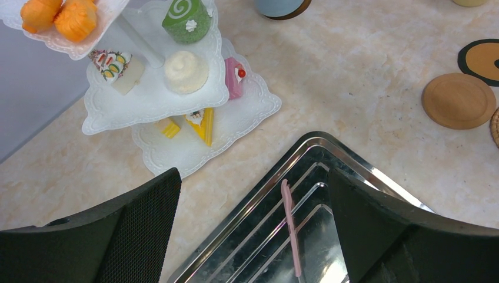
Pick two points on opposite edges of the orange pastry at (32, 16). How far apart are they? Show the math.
Real span ~ 2.6 cm
Endpoints: (21, 16), (54, 16)
Span in pixels = 54 - 21 = 33 px
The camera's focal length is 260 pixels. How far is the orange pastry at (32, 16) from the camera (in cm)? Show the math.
Distance from the camera = focal length * real span / span in pixels = 260 * 2.6 / 33 = 20.5 cm
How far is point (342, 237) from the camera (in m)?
0.12
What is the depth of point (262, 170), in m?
0.40
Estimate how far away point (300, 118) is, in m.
0.42
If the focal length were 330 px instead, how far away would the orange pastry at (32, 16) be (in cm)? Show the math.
Distance from the camera = focal length * real span / span in pixels = 330 * 2.6 / 33 = 26.0 cm
